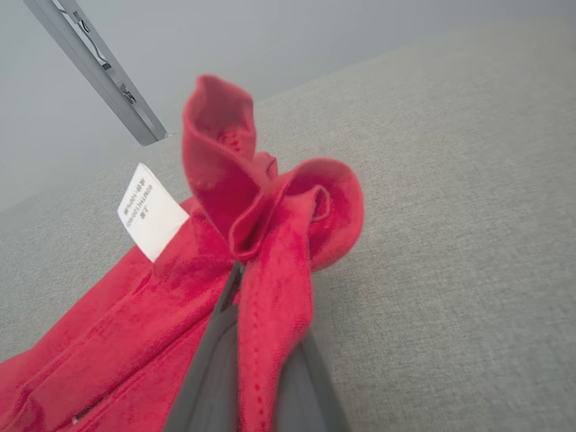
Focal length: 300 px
For the log: distance between the point at (283, 374) and the point at (407, 278) (cm)? Format: JSON
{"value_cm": 10.8}
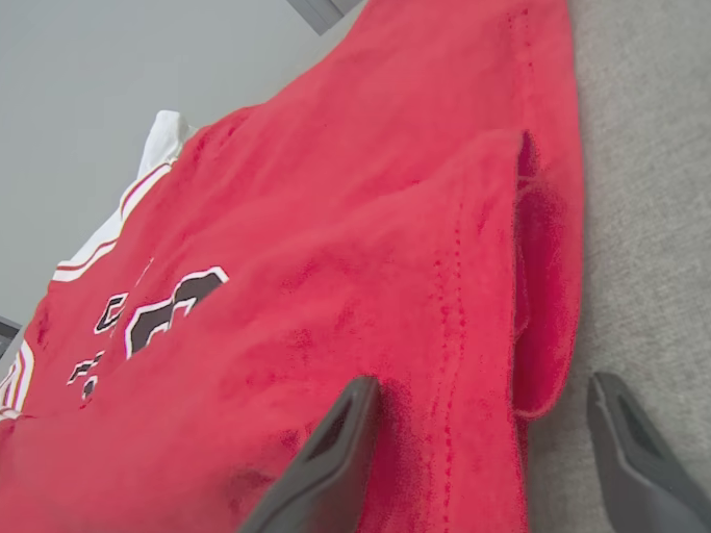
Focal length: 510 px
For the log: distance between the point at (112, 148) and the point at (616, 54) (cm)? Format: JSON
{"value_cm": 83.2}
